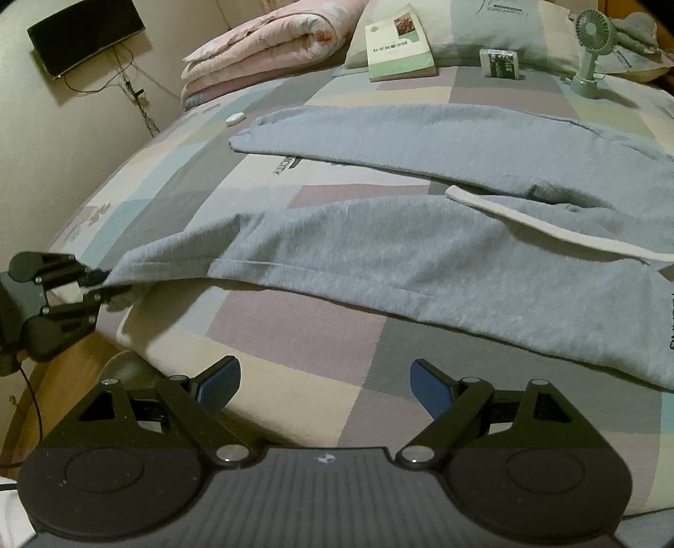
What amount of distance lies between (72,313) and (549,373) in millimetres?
409

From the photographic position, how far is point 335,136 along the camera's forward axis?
46.7cm

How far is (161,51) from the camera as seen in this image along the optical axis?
1421 mm

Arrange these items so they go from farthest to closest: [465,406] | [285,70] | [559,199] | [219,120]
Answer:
[285,70] → [219,120] → [559,199] → [465,406]

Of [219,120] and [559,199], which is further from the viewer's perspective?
[219,120]

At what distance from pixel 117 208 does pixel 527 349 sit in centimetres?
87.9

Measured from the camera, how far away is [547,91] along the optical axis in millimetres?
409

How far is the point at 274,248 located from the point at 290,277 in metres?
0.04

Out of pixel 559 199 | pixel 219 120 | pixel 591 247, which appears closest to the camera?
pixel 591 247

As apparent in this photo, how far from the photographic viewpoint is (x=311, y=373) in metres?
0.24

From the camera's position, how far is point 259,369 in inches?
10.07

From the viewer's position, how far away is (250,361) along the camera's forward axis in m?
0.26

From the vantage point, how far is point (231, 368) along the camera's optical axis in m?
0.12

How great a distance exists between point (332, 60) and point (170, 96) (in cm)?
139.5

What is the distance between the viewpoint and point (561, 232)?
0.691 feet

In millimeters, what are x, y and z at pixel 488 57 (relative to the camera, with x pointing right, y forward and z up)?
(337, 464, 486)

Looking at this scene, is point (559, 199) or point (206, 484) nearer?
point (206, 484)

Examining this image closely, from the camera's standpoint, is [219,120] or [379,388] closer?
[379,388]

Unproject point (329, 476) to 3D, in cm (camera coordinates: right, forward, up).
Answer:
(0.0, 5.0, -3.4)

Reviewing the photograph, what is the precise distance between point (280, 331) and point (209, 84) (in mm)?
1353

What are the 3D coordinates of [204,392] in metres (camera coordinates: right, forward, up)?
(-0.042, 0.097, -0.035)

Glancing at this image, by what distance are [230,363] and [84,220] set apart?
1023mm

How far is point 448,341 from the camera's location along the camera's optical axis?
21.8cm
